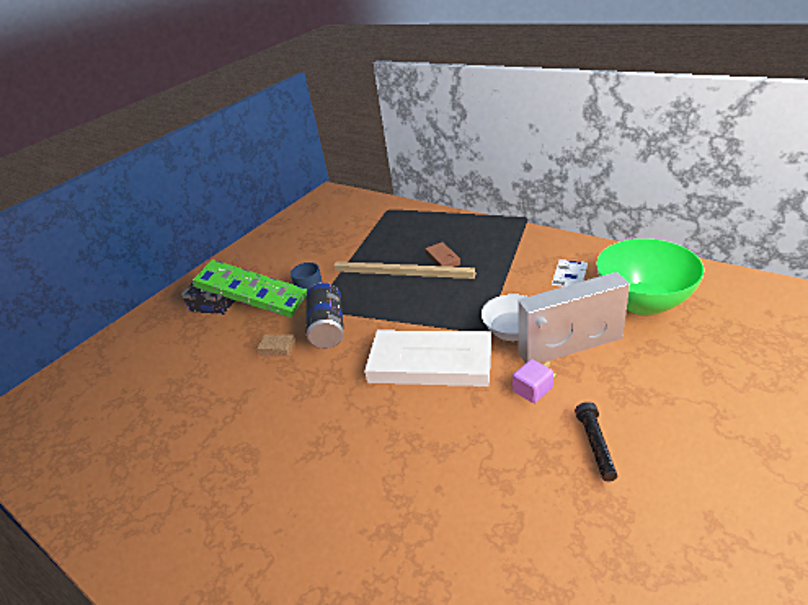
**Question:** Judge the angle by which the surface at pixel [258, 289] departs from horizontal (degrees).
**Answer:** 17

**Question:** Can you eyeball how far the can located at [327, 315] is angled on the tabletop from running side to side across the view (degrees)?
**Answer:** 82

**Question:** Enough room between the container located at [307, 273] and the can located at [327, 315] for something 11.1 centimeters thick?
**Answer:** no

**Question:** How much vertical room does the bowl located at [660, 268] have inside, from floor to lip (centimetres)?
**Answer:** 7.0

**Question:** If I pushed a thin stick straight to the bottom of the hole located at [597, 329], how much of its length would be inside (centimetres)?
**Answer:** 0.3

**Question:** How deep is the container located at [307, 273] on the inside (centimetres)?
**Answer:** 3.4

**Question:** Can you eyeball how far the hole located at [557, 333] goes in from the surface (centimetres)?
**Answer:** 0.4

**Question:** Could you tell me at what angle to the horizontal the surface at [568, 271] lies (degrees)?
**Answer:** 0

